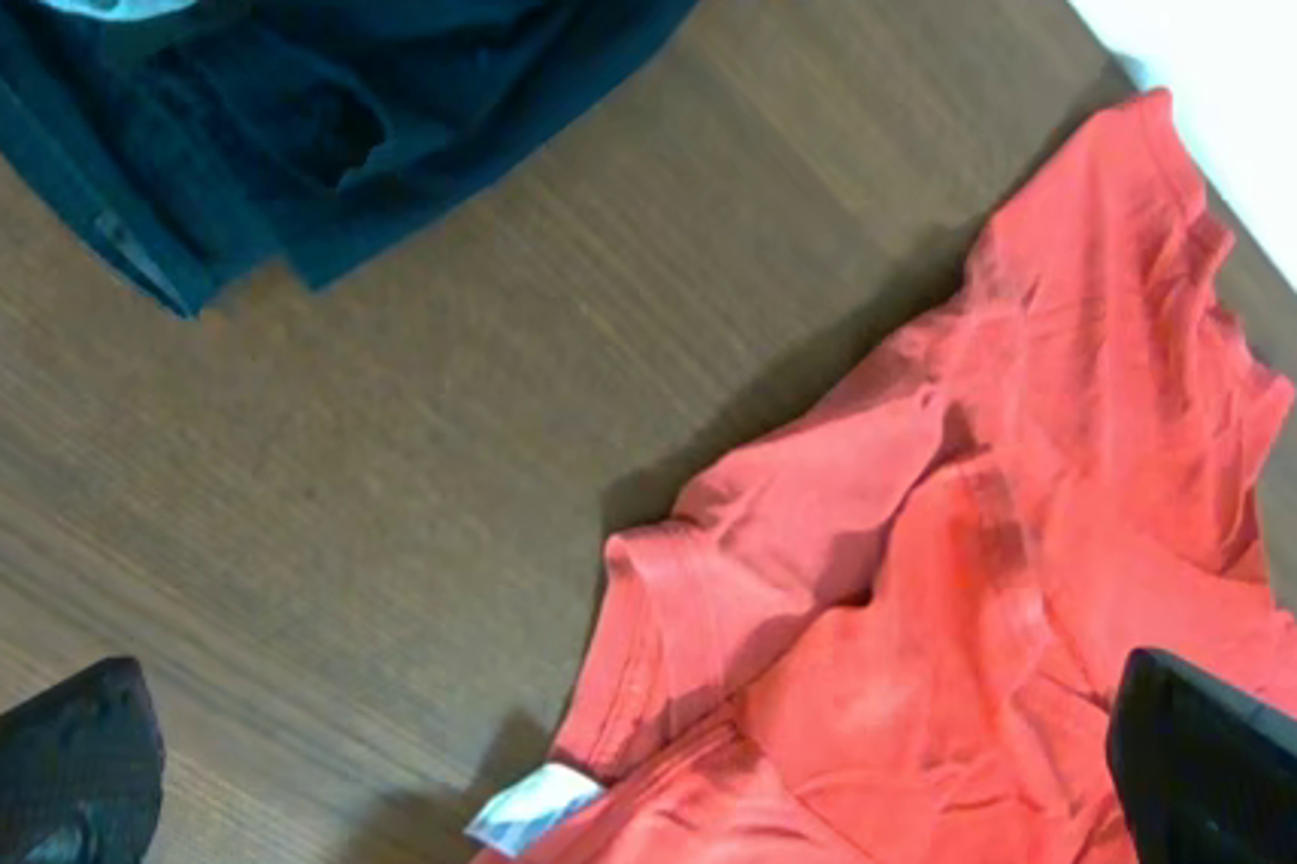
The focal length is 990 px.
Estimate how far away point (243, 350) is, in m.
0.291
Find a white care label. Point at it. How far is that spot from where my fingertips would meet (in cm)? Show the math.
Where the fingertips would meet: at (631, 707), depth: about 9.5 cm
White care label: at (556, 792), depth: about 32.0 cm
Forward = object depth - fingertip depth = 32.0 - 9.5 = 22.5 cm
Right of the fingertips: about -2.7 cm
Down from the fingertips: about 10.8 cm
Total distance = sqrt(forward^2 + right^2 + down^2) = sqrt(22.5^2 + (-2.7)^2 + 10.8^2) = 25.1 cm
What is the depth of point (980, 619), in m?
0.380
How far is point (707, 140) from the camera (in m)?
0.352
